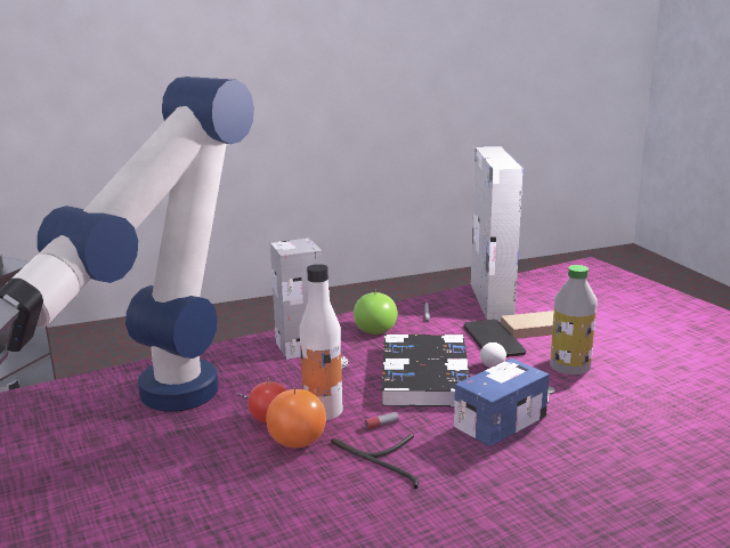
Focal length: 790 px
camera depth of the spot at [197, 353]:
4.0 ft.
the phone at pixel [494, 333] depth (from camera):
4.7 ft.
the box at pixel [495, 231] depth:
4.8 ft.
